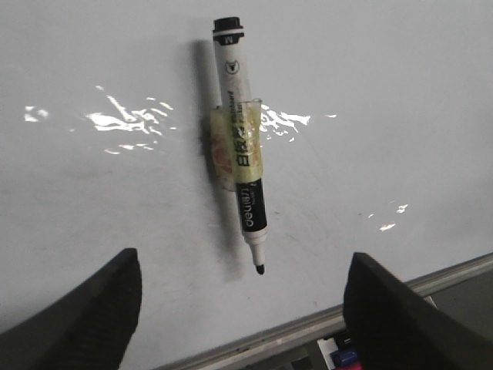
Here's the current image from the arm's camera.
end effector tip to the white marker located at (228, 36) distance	11 cm.
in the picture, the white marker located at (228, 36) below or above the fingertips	Above.
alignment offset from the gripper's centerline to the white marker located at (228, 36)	Left by 1 cm, then up by 7 cm.
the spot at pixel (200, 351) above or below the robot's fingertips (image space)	Below.
